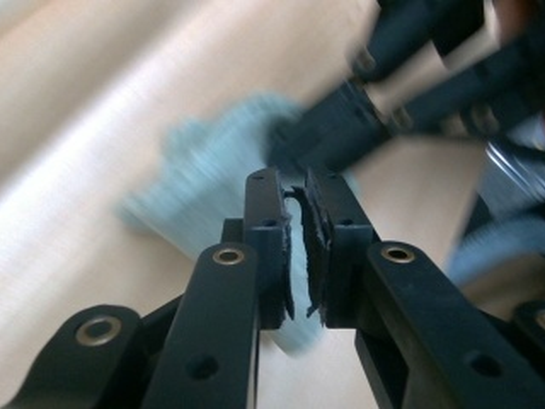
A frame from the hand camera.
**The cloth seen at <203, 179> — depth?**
About 0.135 m

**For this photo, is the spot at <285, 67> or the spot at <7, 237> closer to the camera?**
The spot at <7, 237>

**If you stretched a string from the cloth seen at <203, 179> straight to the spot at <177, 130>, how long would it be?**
About 0.033 m

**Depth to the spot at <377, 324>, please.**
About 0.076 m

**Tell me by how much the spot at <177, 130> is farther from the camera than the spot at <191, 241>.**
About 0.021 m

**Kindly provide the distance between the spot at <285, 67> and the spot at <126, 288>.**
About 0.126 m

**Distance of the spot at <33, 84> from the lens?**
About 0.137 m

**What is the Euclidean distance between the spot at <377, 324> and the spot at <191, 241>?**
About 0.078 m

